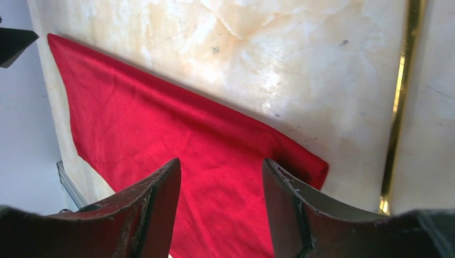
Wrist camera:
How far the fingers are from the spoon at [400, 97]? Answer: Close to 3.9 in.
